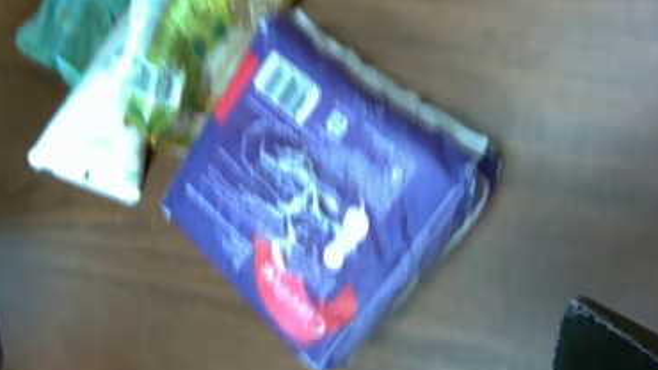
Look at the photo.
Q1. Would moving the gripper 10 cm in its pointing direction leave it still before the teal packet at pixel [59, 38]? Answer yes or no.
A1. yes

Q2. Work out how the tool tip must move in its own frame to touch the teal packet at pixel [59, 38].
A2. Go 14.6 cm left, 4.2 cm down and 30.1 cm forward.

